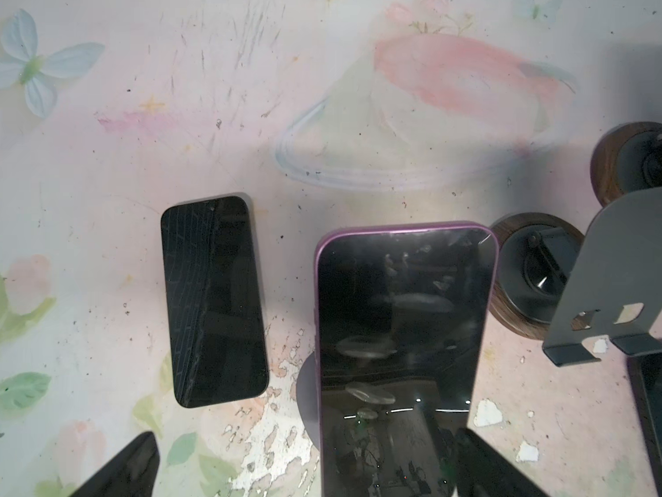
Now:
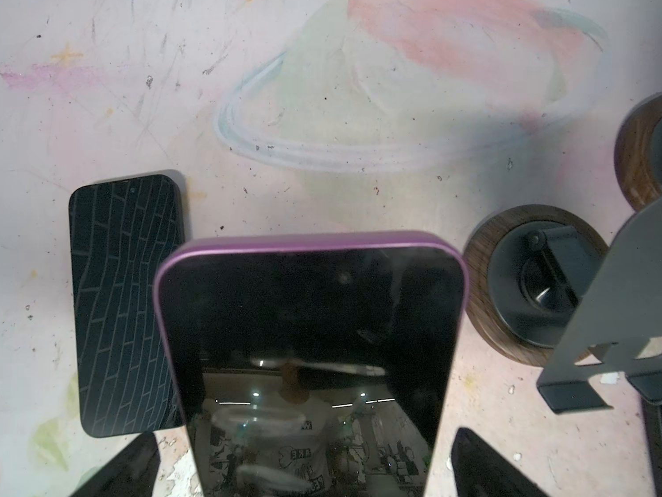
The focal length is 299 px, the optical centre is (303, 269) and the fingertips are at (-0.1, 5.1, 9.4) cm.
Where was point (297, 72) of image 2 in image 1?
[336, 114]
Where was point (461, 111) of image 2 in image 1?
[468, 142]
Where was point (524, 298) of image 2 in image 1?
[527, 285]
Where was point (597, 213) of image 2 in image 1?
[580, 217]
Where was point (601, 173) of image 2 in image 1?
[581, 187]
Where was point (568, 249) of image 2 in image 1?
[559, 244]
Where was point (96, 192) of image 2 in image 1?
[182, 211]
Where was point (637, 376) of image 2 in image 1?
[618, 338]
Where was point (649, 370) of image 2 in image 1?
[627, 333]
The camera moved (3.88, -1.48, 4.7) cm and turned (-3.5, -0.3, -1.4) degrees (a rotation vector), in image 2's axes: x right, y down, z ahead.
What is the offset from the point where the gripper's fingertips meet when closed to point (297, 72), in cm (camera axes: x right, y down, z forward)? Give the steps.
Match in image 1: (336, 114)
Lens distortion: small
Without the rotation = (336, 114) rotated by (3.5, 0.3, 1.4) degrees = (343, 91)
Parallax in x = 343 - 297 = 46 px
Pixels from centre = 343 - 303 = 40 px
Depth = (focal length * move right - pixels from centre * move ahead) / parallax = (299 * 3.88 - 40 * 4.7) / 46 = (1160.12 - 188) / 46 = 972.12 / 46 = 21.1 cm
Right of the camera: about -0.4 cm
Down from the camera: about -13.1 cm
Offset = (right, down, depth) - fingertips = (-0.4, -13.1, 21.1) - (-0.1, 5.1, 9.4) = (-0.3, -18.2, 11.7) cm
Between the fingers? no
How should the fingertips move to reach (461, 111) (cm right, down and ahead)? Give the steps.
Match in image 1: (468, 142)
Lens distortion: small
Without the rotation = (468, 142) rotated by (3.5, 0.3, 1.4) degrees = (478, 124)
Parallax in x = 478 - 461 = 17 px
Pixels from centre = 478 - 303 = 175 px
Depth = (focal length * move right - pixels from centre * move ahead) / parallax = (299 * 3.88 - 175 * 4.7) / 17 = (1160.12 - 822.5) / 17 = 337.62 / 17 = 19.9 cm
Right of the camera: about 10.6 cm
Down from the camera: about -9.9 cm
Offset = (right, down, depth) - fingertips = (10.6, -9.9, 19.9) - (-0.1, 5.1, 9.4) = (10.7, -15.0, 10.5) cm
Between the fingers? no
